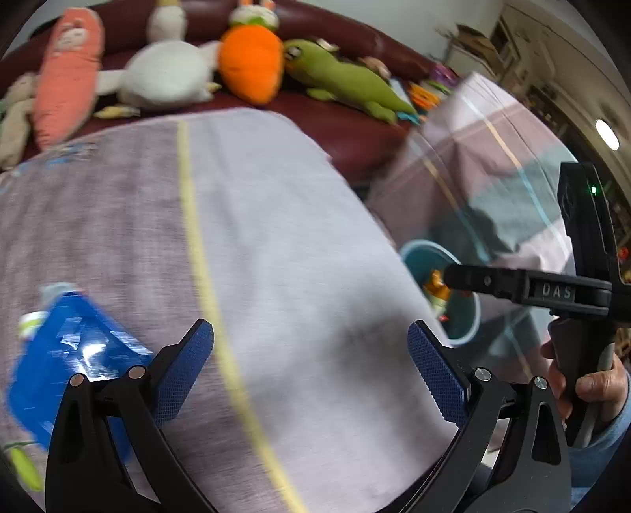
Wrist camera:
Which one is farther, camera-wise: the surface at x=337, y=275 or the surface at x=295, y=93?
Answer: The surface at x=295, y=93.
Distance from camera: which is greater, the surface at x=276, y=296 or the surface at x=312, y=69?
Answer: The surface at x=312, y=69.
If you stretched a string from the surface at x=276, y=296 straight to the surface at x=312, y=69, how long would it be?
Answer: 33 inches.
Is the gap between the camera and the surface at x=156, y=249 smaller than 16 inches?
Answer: Yes.
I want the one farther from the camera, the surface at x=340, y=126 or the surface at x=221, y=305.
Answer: The surface at x=340, y=126.
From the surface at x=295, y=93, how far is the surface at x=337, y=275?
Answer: 32 inches.
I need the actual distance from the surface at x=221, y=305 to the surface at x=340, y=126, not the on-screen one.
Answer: 28 inches.
